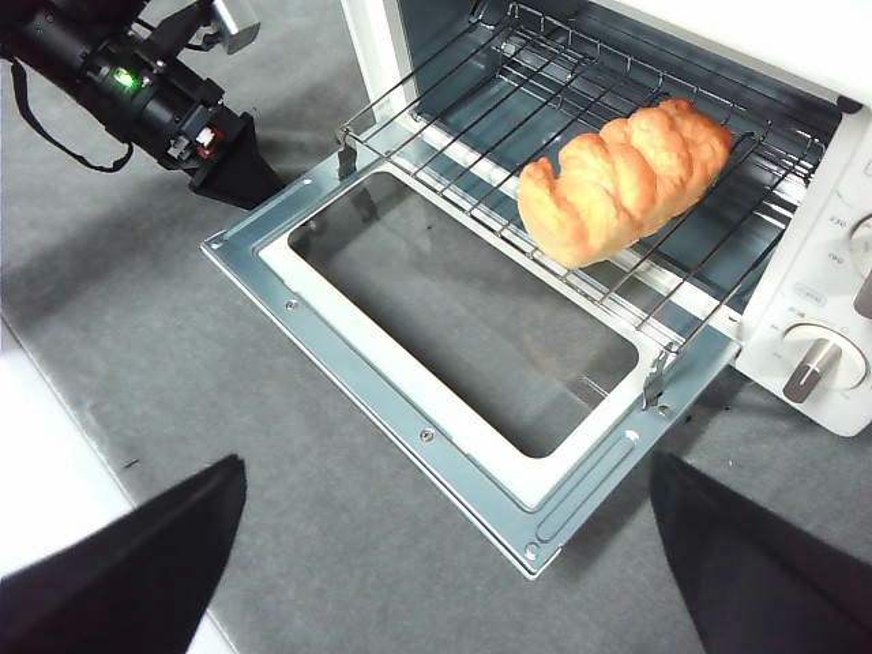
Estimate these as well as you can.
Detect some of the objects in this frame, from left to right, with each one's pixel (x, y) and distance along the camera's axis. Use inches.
- white toaster oven: [526, 387], 14.8 in
- golden brown bread loaf: [615, 187], 11.5 in

